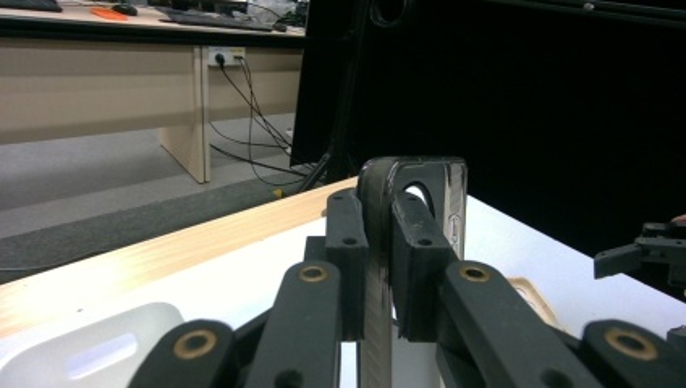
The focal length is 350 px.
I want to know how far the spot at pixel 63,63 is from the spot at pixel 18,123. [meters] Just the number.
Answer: 0.26
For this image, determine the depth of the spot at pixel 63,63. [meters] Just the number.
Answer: 1.21
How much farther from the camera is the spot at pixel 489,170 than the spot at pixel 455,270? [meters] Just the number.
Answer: 1.11
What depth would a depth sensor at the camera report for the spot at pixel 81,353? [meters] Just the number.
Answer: 0.21
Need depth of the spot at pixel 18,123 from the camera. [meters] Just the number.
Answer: 1.22
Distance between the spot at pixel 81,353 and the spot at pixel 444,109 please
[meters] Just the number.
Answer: 1.23
